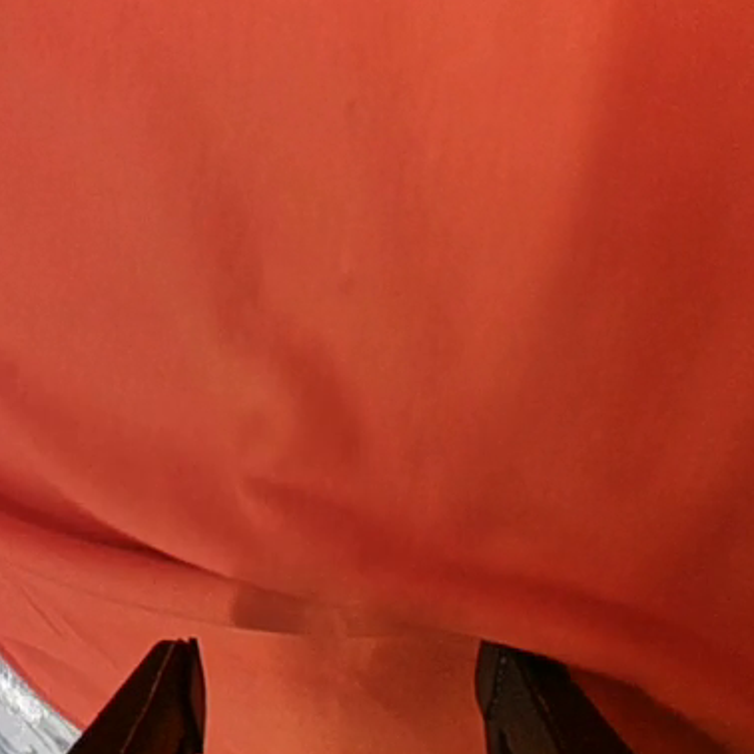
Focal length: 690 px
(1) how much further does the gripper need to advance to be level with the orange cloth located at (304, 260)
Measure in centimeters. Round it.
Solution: 3 cm
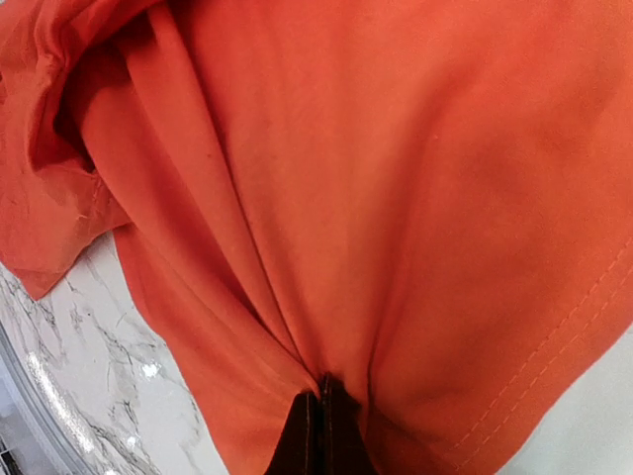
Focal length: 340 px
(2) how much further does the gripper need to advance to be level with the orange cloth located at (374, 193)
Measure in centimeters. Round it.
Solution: 2 cm
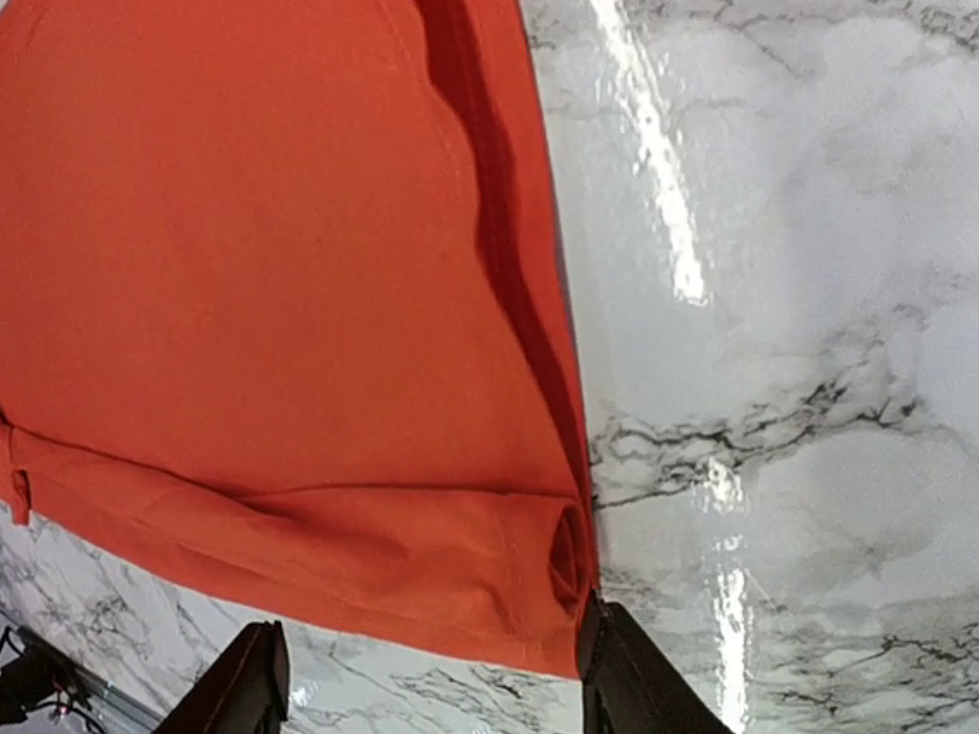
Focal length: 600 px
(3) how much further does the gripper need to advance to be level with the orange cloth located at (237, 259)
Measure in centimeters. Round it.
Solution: 13 cm
